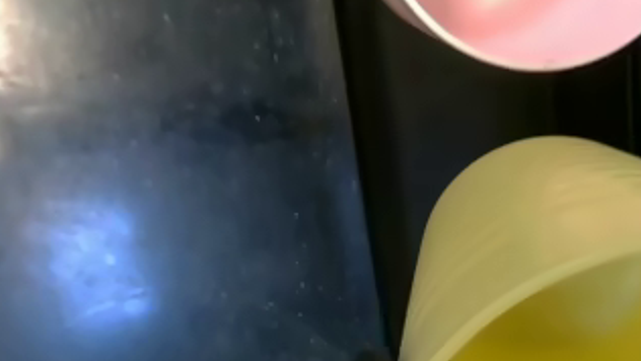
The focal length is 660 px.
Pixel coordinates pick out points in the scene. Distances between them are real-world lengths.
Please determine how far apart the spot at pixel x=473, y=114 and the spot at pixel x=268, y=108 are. 7.4 centimetres
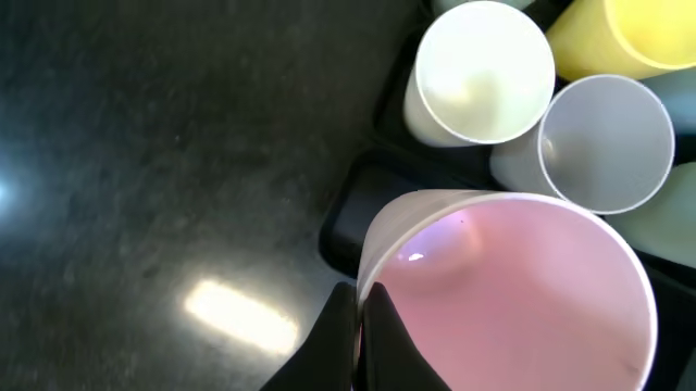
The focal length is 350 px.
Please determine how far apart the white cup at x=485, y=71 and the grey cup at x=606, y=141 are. 8.9 centimetres
